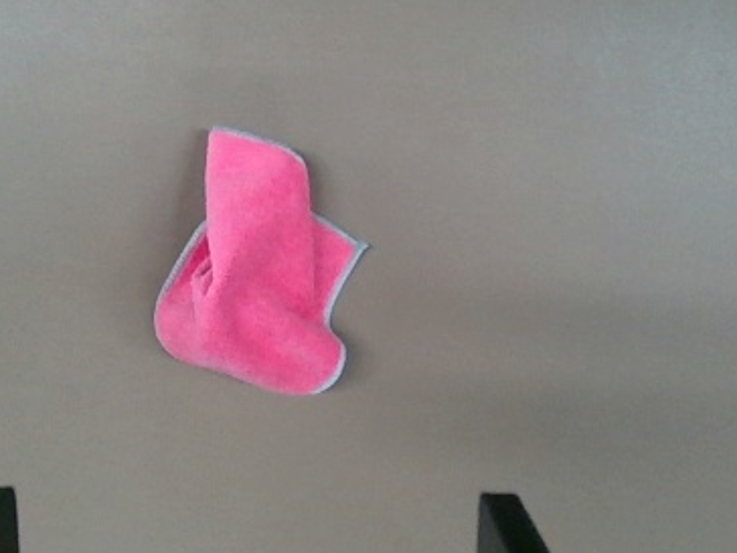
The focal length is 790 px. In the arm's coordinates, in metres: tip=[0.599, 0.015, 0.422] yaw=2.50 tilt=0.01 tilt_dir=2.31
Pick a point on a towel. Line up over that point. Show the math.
Towel: pixel (258, 276)
Spot straight below the gripper: (278, 243)
Gap right in the image ≈ -0.014 m
Gap up in the image ≈ -0.022 m
Image right, in the arm's axes = (cos(yaw), sin(yaw)) = (cos(2.50), sin(2.50)) = (-0.801, 0.598)
Image up, in the arm's axes = (-sin(yaw), cos(yaw)) = (-0.598, -0.801)
Move = gap right × image right + gap up × image up = -0.014 × (-0.801, 0.598) + (-0.022) × (-0.598, -0.801) = (0.024, 0.009) m
Target = tip + move = (0.599, 0.015) + (0.024, 0.009) = (0.623, 0.024) m
Length of the move = √(0.024² + 0.009²) = 0.026 m
Lined up before the move (within 0.02 m)? 0.026 ≥ 0.02, so no
